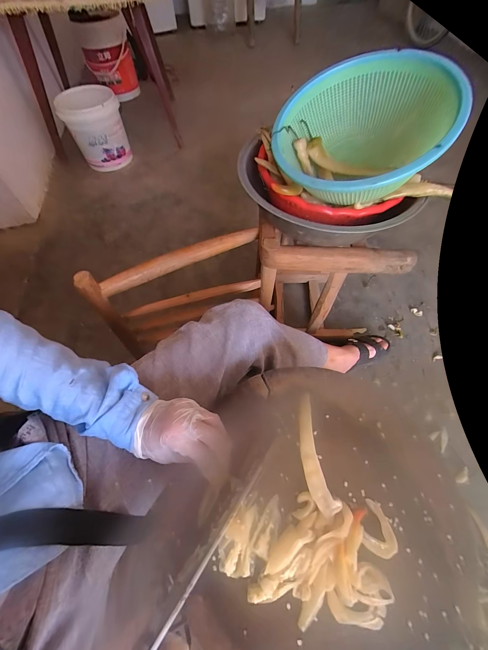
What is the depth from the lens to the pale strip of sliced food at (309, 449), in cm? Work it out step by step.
Opposite edges: (300, 400), (335, 515)
Real size parallel to the image plane ≈ 15.6 cm
Size in pixels = sqrt((335 - 300)^2 + (515 - 400)^2) = 120 px
Focal length ≈ 270 px
Distance from the camera = focal length * real size / size in pixels = 270 * 15.6 / 120 = 35.1 cm
